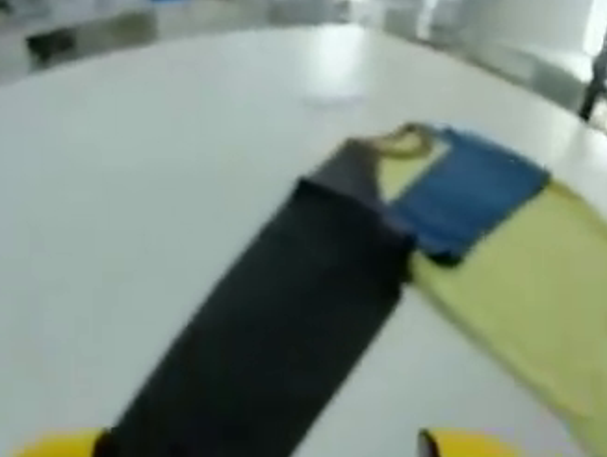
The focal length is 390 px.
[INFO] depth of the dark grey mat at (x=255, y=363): 22.6 centimetres
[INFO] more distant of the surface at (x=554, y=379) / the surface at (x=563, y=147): the surface at (x=563, y=147)
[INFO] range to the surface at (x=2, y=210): 32.1 centimetres
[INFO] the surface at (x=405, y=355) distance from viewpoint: 24.5 centimetres
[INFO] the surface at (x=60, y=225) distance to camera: 31.1 centimetres
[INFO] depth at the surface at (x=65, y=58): 354.7 centimetres
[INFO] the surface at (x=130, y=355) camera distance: 22.0 centimetres
